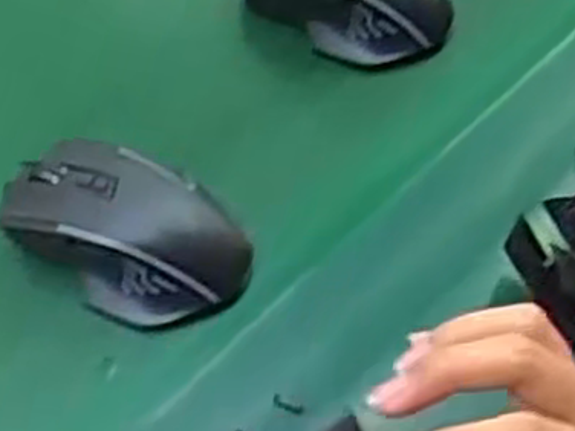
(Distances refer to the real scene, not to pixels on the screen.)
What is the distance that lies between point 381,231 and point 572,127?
0.118 m

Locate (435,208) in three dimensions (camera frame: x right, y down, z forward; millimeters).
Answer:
(72, -3, 563)

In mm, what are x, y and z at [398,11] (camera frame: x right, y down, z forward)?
(58, -108, 611)

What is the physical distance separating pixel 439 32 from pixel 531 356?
1.003 ft

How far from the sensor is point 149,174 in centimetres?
53.0

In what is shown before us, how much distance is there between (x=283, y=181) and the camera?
58.5cm

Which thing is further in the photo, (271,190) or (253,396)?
(271,190)

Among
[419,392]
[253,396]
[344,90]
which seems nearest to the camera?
[419,392]

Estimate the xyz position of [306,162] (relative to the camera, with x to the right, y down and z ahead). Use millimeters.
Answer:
(10, -27, 587)

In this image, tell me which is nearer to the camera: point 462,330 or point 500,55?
point 462,330

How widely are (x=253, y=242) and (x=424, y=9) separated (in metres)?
0.164

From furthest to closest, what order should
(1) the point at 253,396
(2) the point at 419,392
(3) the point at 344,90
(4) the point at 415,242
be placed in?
(3) the point at 344,90, (4) the point at 415,242, (1) the point at 253,396, (2) the point at 419,392

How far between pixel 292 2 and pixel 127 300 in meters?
0.190

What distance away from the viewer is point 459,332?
0.358 meters

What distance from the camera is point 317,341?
0.518 metres

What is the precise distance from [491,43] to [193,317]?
0.755 feet

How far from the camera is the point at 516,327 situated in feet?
1.175

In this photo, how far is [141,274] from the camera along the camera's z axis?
1.690 ft

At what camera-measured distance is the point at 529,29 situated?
634mm

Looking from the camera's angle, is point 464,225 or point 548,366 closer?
point 548,366

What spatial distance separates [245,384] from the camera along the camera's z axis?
0.501m

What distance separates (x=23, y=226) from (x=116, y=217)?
0.143 feet

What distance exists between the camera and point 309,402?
19.43 inches
